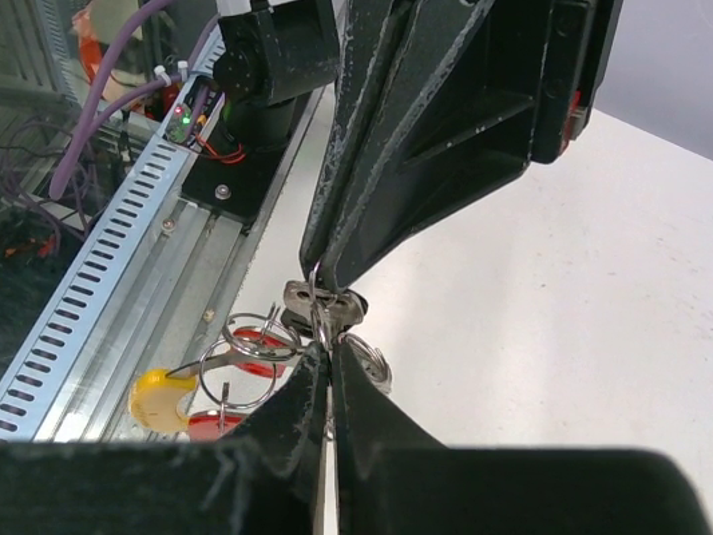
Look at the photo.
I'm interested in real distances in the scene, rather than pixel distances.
<question>Distance of the point at [296, 213] relative to the point at [710, 389]?</question>
<answer>Best guess: 442 mm.</answer>
<question>What is the distance between the camera and the point at [296, 213]?</question>
<answer>Roughly 476 mm from the viewpoint.</answer>
<question>How far is the point at [157, 475] located from the point at [470, 122]?</question>
<answer>Estimated: 138 mm.</answer>
<question>What depth does the camera see the point at [387, 35] at?</question>
<answer>That's 133 mm.</answer>
<question>Work out how far the point at [157, 475] is from the camera's viewpoint.</question>
<answer>About 32 mm.</answer>
<question>Depth check: which is nearer the camera, the point at [710, 389] or the point at [470, 122]?</question>
<answer>The point at [470, 122], it seems.</answer>
<question>the depth at the point at [514, 193]?</question>
<answer>Looks like 566 mm.</answer>
